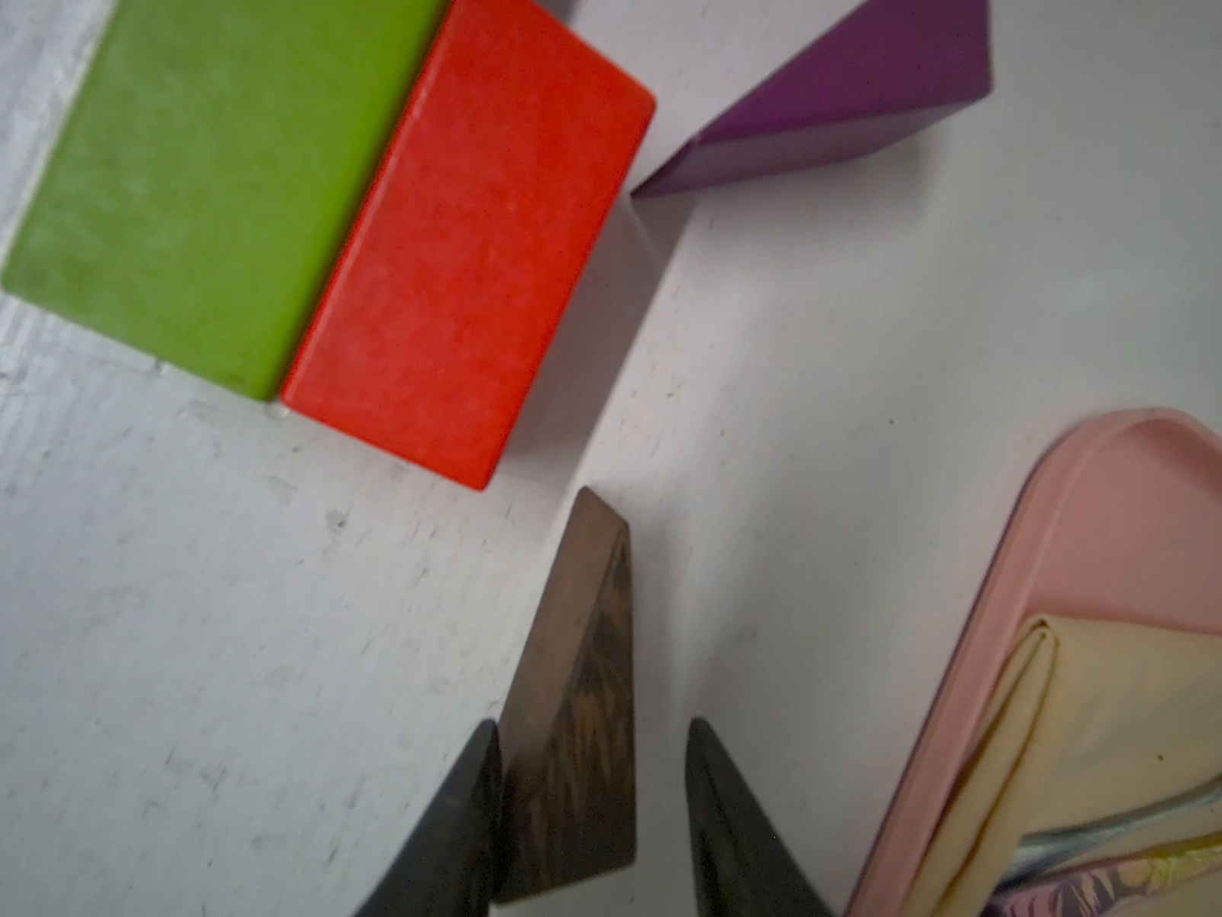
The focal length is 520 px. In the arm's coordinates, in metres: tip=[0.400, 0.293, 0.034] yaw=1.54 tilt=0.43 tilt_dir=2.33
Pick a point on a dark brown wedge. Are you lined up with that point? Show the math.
Dark brown wedge: pixel (571, 699)
Spot straight below the gripper: (597, 747)
Offset right in the image ≈ -0.006 m
Offset up in the image ≈ 0.015 m
Image right, in the arm's axes = (cos(yaw), sin(yaw)) = (cos(1.54), sin(1.54)) = (0.031, 1.000)
Image up, in the arm's axes = (-sin(yaw), cos(yaw)) = (-1.000, 0.031)
Move = offset right * image right + offset up * image up = -0.006 * (0.031, 1.000) + 0.015 * (-1.000, 0.031) = (-0.015, -0.006) m
Target = tip + move = (0.400, 0.293) + (-0.015, -0.006) = (0.385, 0.287) m
Distance to move = sqrt((-0.015)^2 + (-0.006)^2) = 0.016 m
Lined up (within 0.02 m)? 0.016 < 0.02, so yes
